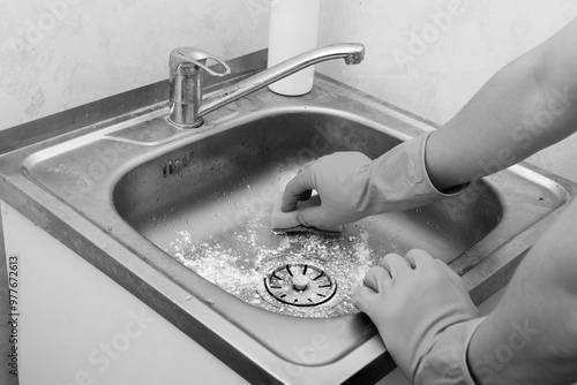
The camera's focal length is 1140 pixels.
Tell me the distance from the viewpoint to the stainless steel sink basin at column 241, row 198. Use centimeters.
~147.2 cm.

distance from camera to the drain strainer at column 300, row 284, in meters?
~1.320 m.

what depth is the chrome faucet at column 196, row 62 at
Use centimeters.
~133.1 cm.

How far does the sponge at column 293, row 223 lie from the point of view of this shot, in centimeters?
~140.7 cm.

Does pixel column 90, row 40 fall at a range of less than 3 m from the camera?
Yep.

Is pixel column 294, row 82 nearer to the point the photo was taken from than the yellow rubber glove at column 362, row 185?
Nope.

